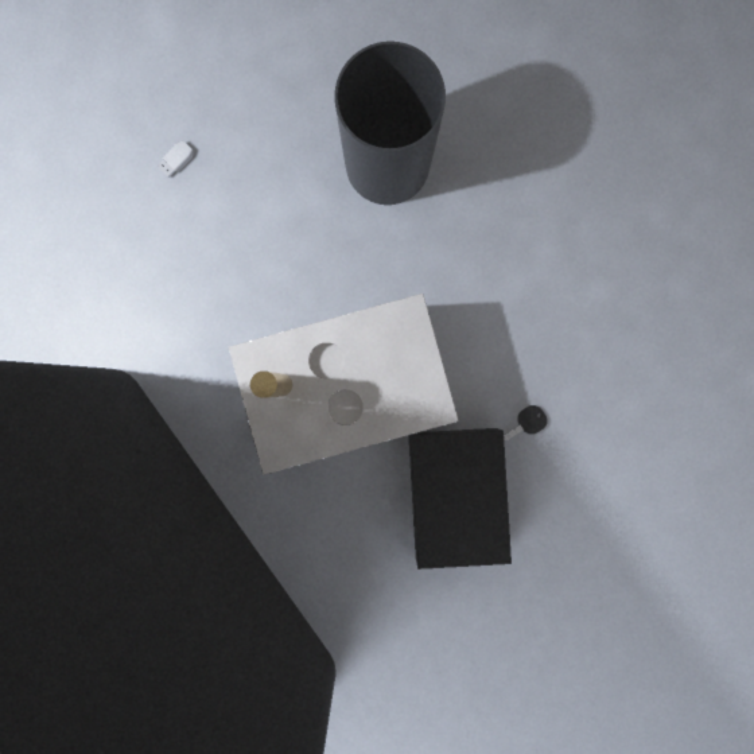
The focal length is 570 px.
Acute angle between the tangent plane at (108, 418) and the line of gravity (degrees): 0
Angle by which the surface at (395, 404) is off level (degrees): 0
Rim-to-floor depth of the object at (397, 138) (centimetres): 12
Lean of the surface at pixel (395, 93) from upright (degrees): 0
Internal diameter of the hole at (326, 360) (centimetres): 3
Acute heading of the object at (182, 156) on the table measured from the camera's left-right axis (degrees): 46
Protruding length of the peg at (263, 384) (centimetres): 7
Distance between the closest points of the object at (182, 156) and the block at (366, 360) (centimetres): 18
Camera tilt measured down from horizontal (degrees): 89
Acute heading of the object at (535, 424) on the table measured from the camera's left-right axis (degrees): 33
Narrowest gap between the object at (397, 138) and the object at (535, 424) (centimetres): 22
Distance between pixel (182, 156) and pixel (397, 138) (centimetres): 20
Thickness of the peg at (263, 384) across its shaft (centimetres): 2
